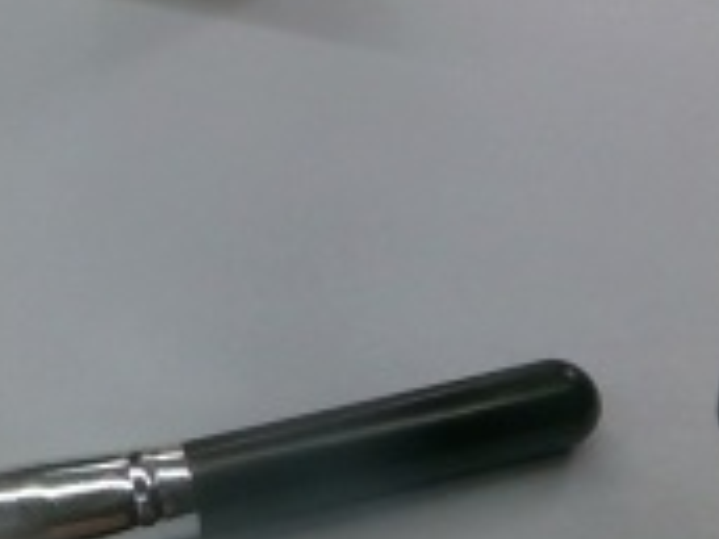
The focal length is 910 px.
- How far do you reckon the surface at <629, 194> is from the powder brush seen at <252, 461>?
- The direct distance between the surface at <629, 194> and the powder brush seen at <252, 461> works out to 13 centimeters.
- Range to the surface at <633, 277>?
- The camera sees the surface at <633, 277> at a depth of 23 centimeters.
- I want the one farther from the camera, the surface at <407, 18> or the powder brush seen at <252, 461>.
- Of the surface at <407, 18> and the powder brush seen at <252, 461>, the one with the larger depth is the surface at <407, 18>.
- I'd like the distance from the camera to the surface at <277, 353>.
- The surface at <277, 353> lies at roughly 20 centimeters from the camera.
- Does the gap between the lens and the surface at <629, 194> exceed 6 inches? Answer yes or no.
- yes
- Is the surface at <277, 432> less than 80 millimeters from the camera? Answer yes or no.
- no
